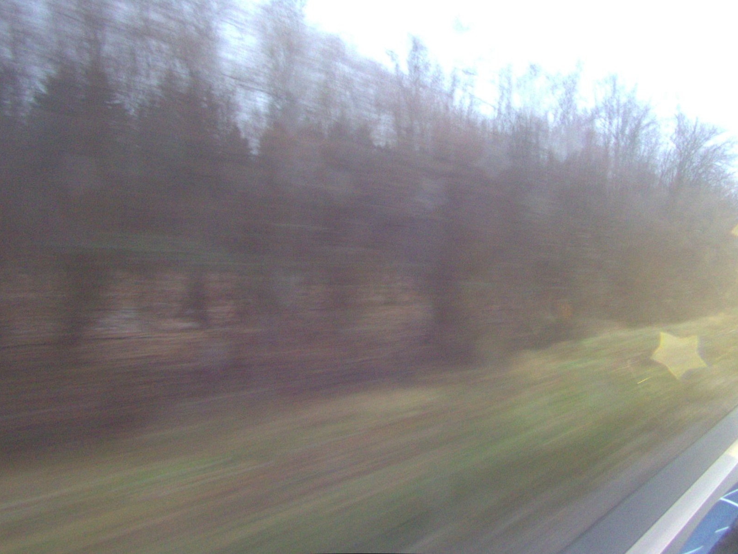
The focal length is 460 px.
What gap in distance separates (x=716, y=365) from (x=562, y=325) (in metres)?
5.35

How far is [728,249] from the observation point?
27599 millimetres

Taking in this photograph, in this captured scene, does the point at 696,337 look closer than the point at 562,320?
Yes

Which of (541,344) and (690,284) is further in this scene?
(690,284)

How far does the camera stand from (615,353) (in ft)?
30.6

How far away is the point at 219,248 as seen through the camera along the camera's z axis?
5.44 m

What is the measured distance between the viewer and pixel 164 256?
5.23 meters

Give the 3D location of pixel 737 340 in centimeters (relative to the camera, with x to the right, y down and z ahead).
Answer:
(829, 138, 1038)

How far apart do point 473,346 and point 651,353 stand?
3597 mm

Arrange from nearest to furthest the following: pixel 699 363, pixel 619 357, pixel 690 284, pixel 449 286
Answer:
pixel 699 363, pixel 619 357, pixel 449 286, pixel 690 284

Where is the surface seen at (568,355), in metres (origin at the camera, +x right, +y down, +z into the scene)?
(4.14, 1.57, 9.56)

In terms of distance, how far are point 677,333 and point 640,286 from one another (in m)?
3.66

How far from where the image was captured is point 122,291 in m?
5.66

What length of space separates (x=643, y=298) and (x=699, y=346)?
7.49 m

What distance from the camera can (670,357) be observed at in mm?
8810

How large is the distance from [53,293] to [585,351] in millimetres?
10540

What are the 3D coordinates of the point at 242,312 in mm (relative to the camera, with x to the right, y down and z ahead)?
(-1884, 511, 6818)

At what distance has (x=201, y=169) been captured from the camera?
718 centimetres

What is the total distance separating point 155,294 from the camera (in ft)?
19.3

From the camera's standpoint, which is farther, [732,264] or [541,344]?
[732,264]

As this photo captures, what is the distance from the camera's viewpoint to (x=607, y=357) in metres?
8.79

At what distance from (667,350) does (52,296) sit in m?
12.3

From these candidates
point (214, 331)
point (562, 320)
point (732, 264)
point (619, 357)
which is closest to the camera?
point (214, 331)
